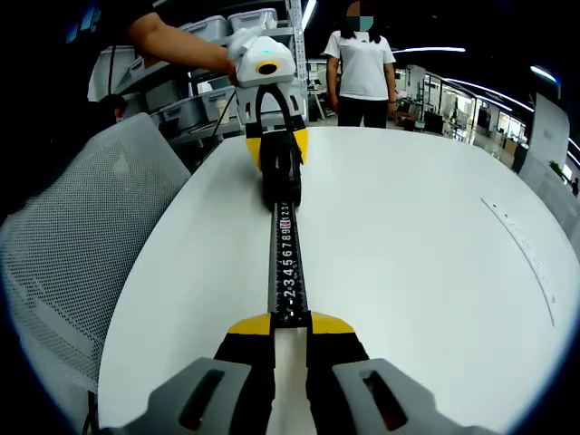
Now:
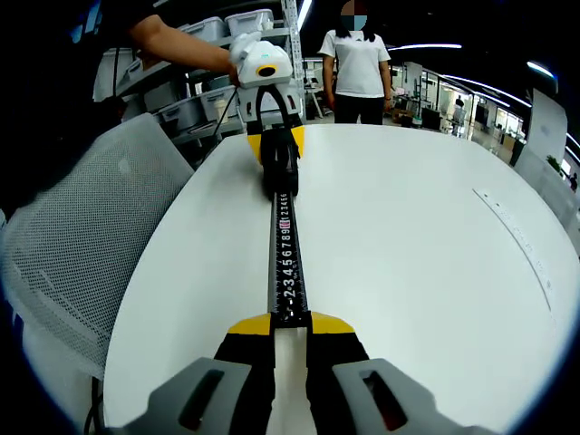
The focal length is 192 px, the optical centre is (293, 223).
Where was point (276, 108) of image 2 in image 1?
[278, 109]
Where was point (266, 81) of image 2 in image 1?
[267, 79]
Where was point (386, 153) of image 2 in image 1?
[391, 158]
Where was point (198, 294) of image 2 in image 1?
[192, 308]
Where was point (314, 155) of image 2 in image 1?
[316, 156]
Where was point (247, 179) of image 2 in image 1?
[247, 184]
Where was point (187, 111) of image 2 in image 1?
[188, 110]
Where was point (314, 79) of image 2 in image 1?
[317, 80]
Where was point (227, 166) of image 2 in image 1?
[225, 168]
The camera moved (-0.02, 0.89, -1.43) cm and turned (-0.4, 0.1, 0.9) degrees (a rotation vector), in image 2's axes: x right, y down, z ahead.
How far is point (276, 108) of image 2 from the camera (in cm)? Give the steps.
Match in image 1: (278, 109)
Lens distortion: too large to triangulate
Depth ≈ 107.9 cm
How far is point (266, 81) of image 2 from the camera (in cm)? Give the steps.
Match in image 1: (267, 79)
Lens distortion: too large to triangulate
Depth ≈ 21.1 cm
